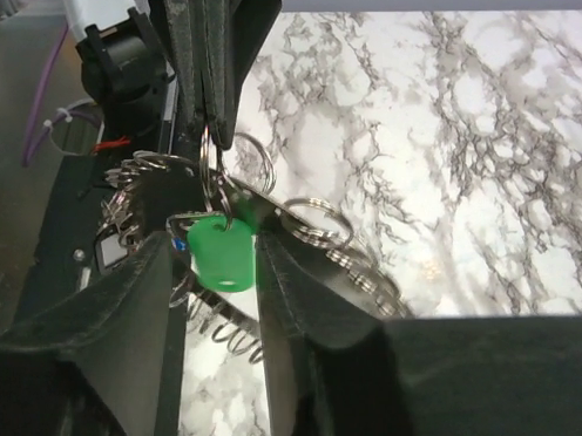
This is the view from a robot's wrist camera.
Q: lateral offset of the green key from the end effector's fingertips. Give it in cm. Answer in a sentence. Answer: The left/right gap between the gripper fingers and the green key measures 0.4 cm to the right.
Tell me the distance from the camera to the green key. Give it in cm. Answer in a sentence. Answer: In camera coordinates, the green key has a depth of 14.9 cm.
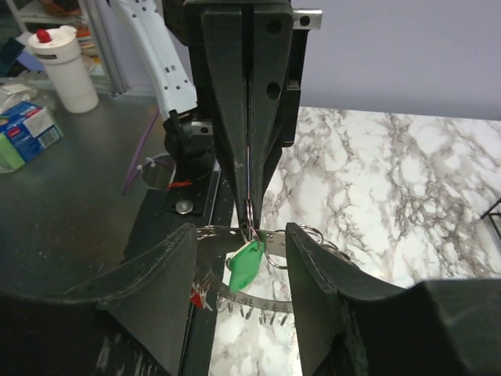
Tell me the distance from the camera to the green key. Give it in cm. Answer in a sentence. Answer: In camera coordinates, the green key has a depth of 16.7 cm.
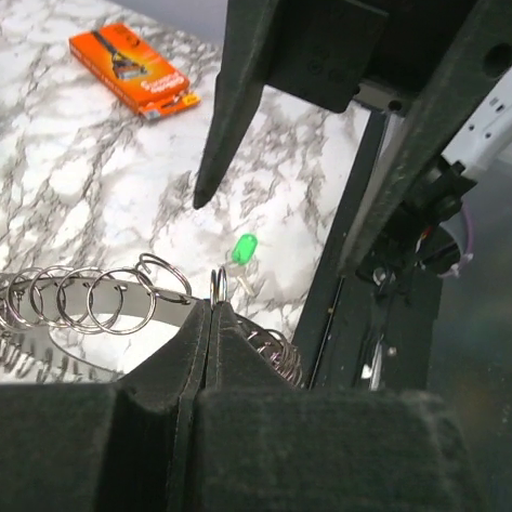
Tell me the distance from the camera to the green key. Give it in cm. Answer in a sentence. Answer: In camera coordinates, the green key has a depth of 52.1 cm.
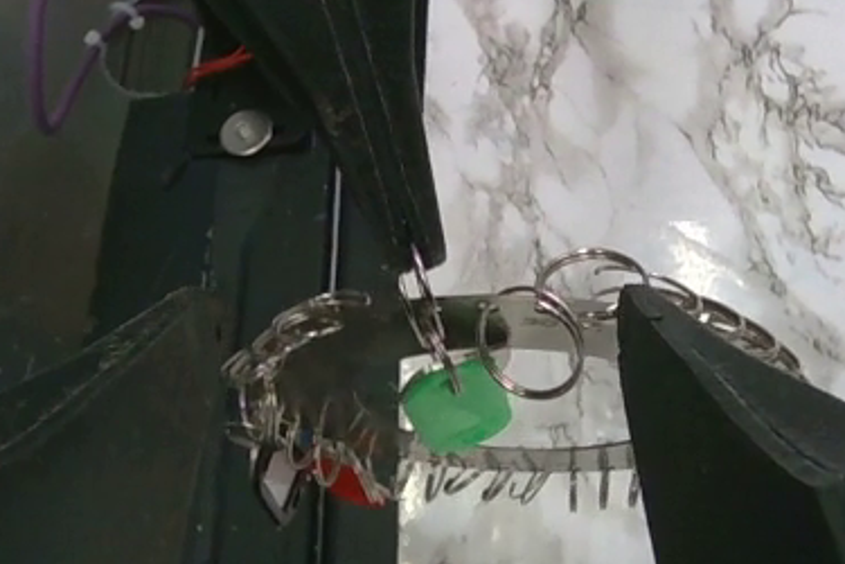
Tell me the distance from the camera to the green key. Give it in cm. Answer in a sentence. Answer: In camera coordinates, the green key has a depth of 18.3 cm.
